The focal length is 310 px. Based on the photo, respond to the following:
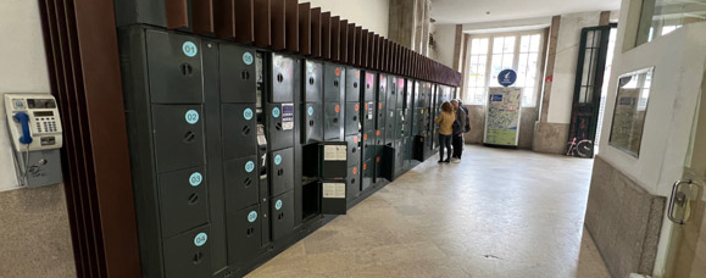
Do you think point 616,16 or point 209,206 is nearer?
point 209,206

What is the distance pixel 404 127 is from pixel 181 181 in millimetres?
4422

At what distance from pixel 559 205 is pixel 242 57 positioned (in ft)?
15.5

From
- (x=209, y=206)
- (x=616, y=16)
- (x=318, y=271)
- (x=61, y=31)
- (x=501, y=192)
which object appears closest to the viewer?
(x=61, y=31)

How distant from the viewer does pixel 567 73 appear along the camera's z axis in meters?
9.00

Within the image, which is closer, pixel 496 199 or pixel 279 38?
pixel 279 38

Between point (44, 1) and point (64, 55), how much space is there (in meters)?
0.34

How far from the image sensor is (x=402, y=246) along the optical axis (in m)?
3.18

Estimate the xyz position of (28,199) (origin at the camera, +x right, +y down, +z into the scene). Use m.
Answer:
(-1.93, 0.36, 1.80)

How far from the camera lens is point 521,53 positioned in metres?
9.89

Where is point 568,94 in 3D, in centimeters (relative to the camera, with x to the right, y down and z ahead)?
(613, -126, 906)

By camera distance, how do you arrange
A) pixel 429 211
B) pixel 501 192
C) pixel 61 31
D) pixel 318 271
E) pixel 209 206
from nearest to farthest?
pixel 61 31, pixel 209 206, pixel 318 271, pixel 429 211, pixel 501 192

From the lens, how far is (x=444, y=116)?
6967 mm

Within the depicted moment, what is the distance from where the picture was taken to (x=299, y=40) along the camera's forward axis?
281 centimetres

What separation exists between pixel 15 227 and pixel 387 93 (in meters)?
4.24

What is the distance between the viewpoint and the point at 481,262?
9.61 ft

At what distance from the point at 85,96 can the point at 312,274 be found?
2.03 meters

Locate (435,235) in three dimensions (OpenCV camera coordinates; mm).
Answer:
(908, 1069, 3457)

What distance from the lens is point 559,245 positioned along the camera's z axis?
3338mm

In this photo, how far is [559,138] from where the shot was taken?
364 inches

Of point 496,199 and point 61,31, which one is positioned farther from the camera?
point 496,199

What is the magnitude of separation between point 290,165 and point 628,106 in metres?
3.14

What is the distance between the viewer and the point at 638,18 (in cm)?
313
